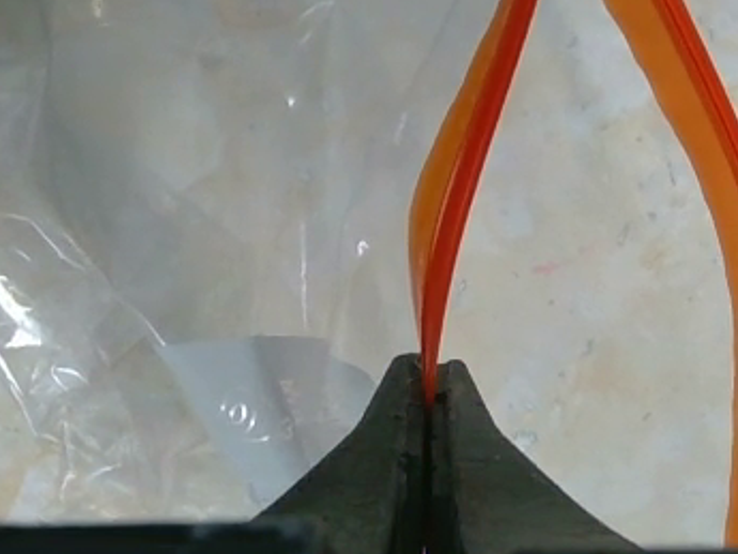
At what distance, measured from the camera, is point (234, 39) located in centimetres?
27.2

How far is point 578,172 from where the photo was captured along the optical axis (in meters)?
0.289

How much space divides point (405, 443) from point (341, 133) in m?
0.191

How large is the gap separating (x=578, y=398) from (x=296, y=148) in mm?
139

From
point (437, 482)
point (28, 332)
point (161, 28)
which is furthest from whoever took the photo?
point (28, 332)

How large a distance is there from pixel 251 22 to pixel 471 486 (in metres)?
0.216

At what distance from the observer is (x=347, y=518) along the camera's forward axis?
0.081 metres

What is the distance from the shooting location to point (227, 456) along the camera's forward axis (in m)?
0.310

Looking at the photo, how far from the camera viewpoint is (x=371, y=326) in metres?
0.300

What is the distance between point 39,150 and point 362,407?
14.0 centimetres

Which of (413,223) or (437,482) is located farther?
(413,223)

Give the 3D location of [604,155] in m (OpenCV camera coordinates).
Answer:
(0.083, -0.043, 0.288)

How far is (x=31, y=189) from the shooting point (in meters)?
0.281

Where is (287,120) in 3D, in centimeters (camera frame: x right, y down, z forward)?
(-2.7, -5.2, 28.0)

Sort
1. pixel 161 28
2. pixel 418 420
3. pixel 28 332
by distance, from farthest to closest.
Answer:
1. pixel 28 332
2. pixel 161 28
3. pixel 418 420

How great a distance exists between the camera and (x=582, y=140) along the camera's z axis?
286 mm

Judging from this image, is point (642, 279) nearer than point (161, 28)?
No

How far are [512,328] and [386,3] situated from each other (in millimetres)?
121

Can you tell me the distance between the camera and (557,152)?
287mm

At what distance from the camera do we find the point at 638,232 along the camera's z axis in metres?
0.295

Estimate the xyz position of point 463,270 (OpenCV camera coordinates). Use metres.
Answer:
(0.034, -0.002, 0.296)

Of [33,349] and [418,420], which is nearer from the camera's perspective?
[418,420]

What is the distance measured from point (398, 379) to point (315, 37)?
0.170 m
